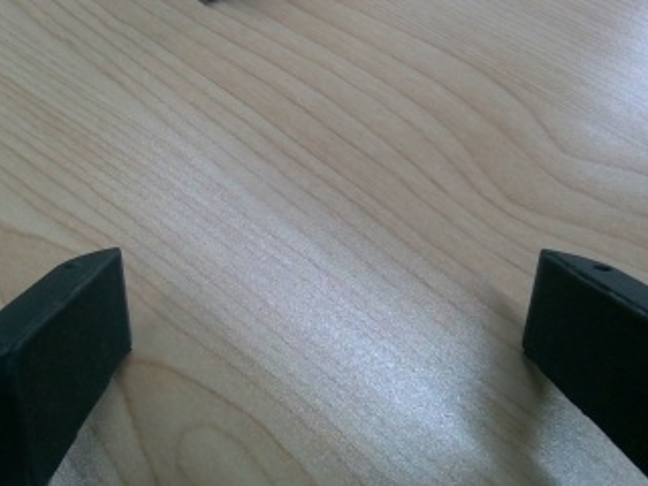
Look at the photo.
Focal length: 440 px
what depth is the point at (59, 67) at Answer: approx. 13 cm
Depth reading at the point at (227, 211)? Answer: approx. 11 cm
depth of the point at (183, 371) Answer: approx. 9 cm
Quick one: depth of the point at (82, 211)? Answer: approx. 11 cm
how far away is the point at (225, 84) from the camera in this shot Answer: approx. 13 cm
